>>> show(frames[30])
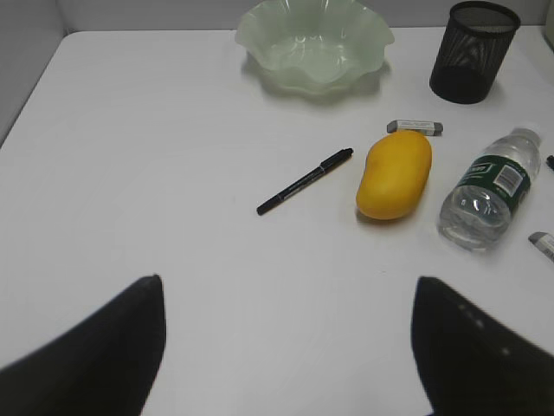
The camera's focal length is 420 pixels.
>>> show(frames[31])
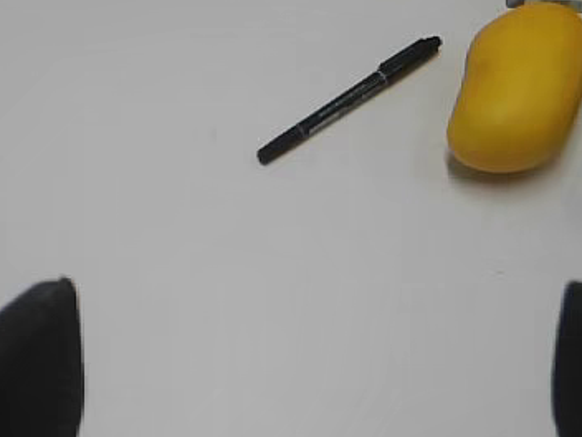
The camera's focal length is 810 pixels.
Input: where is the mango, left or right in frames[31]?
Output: right
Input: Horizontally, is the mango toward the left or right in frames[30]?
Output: right
